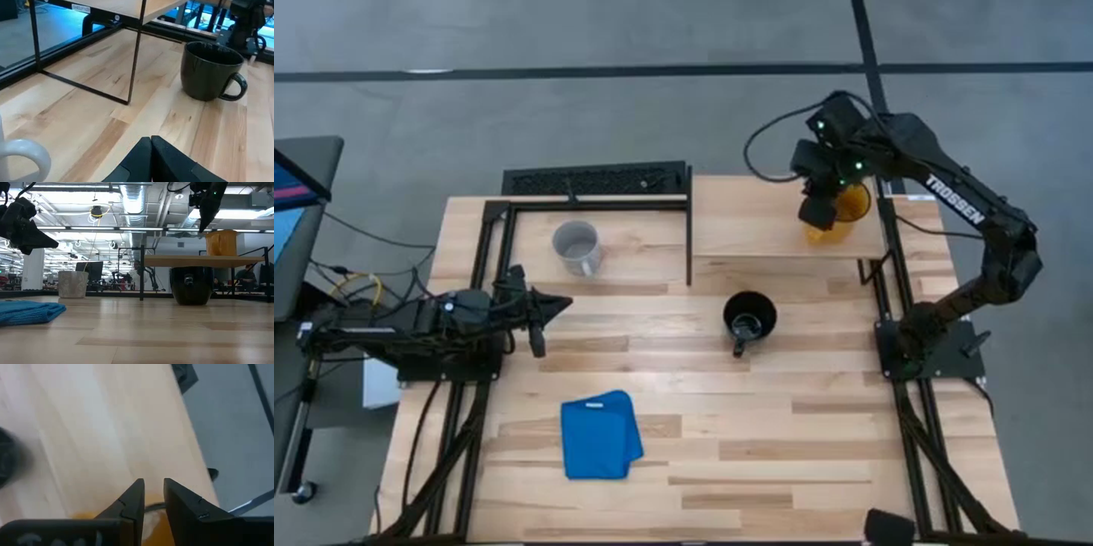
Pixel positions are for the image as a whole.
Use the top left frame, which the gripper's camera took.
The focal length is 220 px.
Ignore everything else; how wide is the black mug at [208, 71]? Best guess: 10.0 centimeters.
